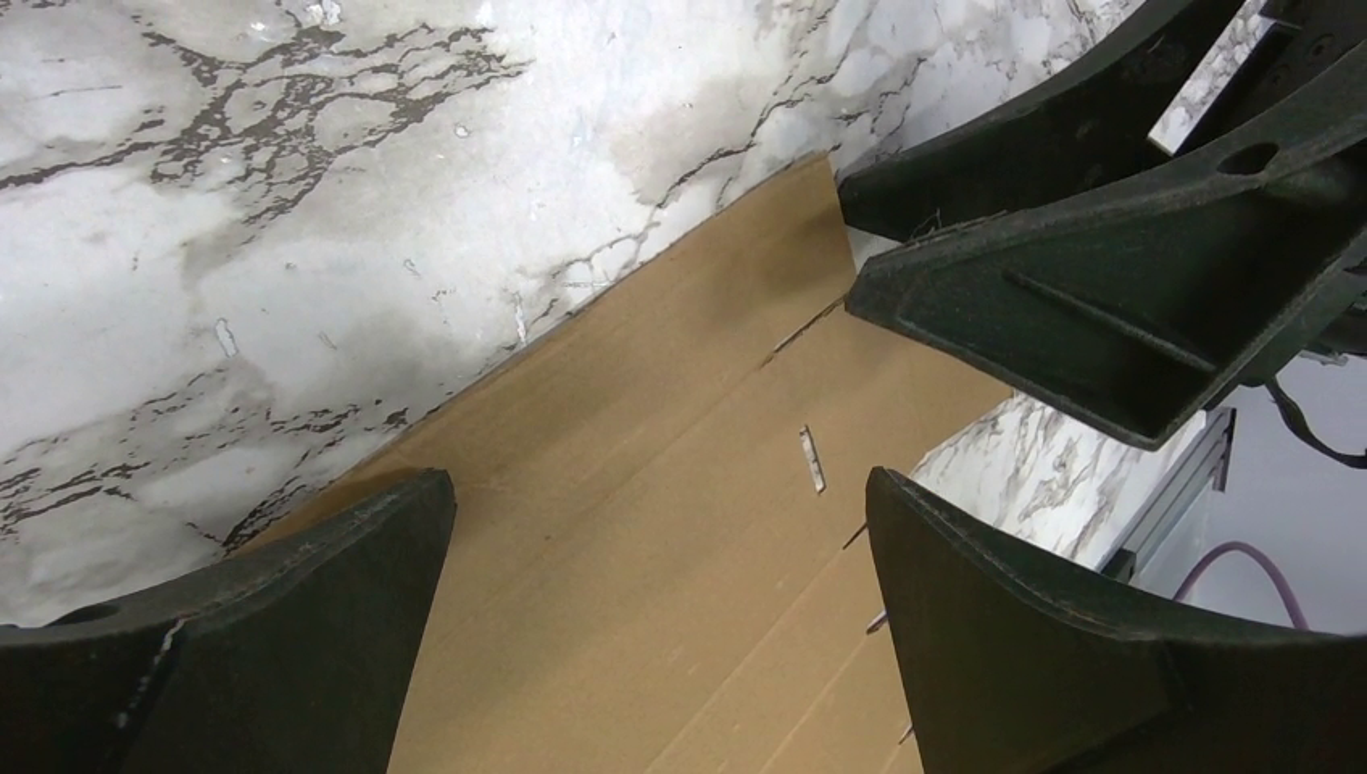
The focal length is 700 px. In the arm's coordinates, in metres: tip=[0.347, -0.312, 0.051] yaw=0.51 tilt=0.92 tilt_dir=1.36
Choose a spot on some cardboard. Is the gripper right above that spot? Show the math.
Cardboard: pixel (656, 603)
Spot straight below the gripper: (570, 447)
Gap right in the picture: about 0.028 m
Gap up in the picture: about -0.055 m
Picture right, in the arm's axes = (cos(yaw), sin(yaw)) = (cos(0.51), sin(0.51)) = (0.873, 0.488)
Picture up, in the arm's axes = (-sin(yaw), cos(yaw)) = (-0.488, 0.873)
Move = gap right * picture right + gap up * picture up = 0.028 * (0.873, 0.488) + (-0.055) * (-0.488, 0.873) = (0.051, -0.034) m
New position = tip + move = (0.347, -0.312) + (0.051, -0.034) = (0.398, -0.346) m
Length of the move = sqrt(0.051^2 + (-0.034)^2) = 0.061 m
Lined up (within 0.02 m)? 0.061 >= 0.02, so no
